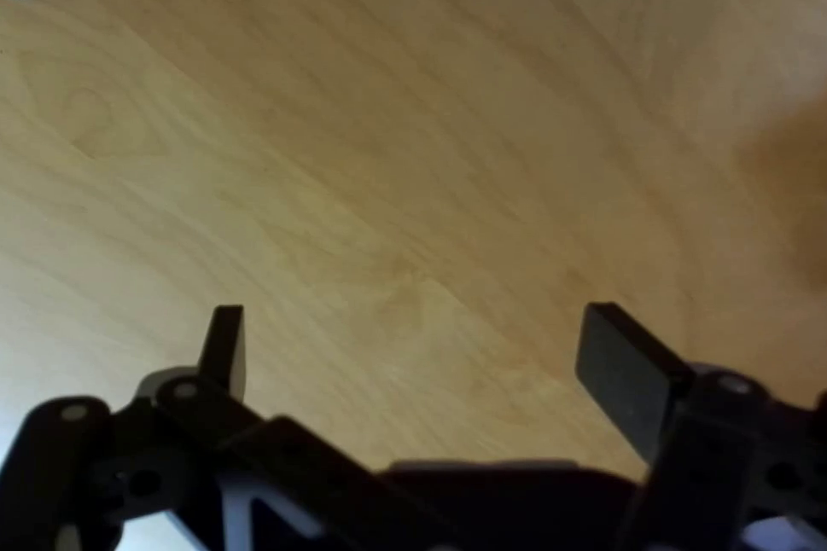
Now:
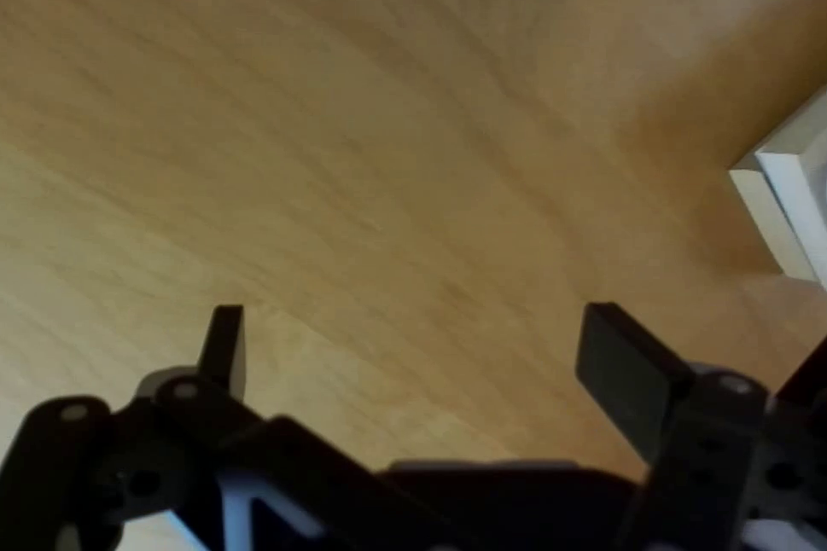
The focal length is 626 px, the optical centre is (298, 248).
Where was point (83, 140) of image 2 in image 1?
[300, 126]
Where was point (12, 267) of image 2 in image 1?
[231, 222]
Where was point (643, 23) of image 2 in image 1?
[771, 60]
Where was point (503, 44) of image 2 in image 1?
[647, 71]
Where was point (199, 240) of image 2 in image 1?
[375, 214]
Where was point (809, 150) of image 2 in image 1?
out of view
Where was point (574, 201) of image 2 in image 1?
[689, 209]
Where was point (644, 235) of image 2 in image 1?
[747, 244]
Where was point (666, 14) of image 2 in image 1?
[793, 53]
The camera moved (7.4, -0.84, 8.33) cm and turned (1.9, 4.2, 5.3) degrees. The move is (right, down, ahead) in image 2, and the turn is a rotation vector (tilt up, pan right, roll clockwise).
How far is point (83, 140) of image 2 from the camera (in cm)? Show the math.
In image 1: (300, 126)
Lens distortion: small
Without the rotation = (300, 126) rotated by (-1.9, -4.2, -5.3) degrees = (244, 150)
Shift in x = 244 - 83 = 161 px
Pixels from centre = 244 - 298 = -54 px
Depth = (focal length × move right - pixels from centre × move ahead) / shift = (626 × 7.4 - (-54) × 8.33) / 161 = (4632.4 - (-449.82)) / 161 = 5082.22 / 161 = 31.6 cm
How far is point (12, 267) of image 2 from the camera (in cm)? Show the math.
In image 1: (231, 222)
Lens distortion: small
Without the rotation = (231, 222) rotated by (-1.9, -4.2, -5.3) degrees = (183, 251)
Shift in x = 183 - 12 = 171 px
Pixels from centre = 183 - 298 = -115 px
Depth = (focal length × move right - pixels from centre × move ahead) / shift = (626 × 7.4 - (-115) × 8.33) / 171 = (4632.4 - (-957.95)) / 171 = 5590.35 / 171 = 32.7 cm
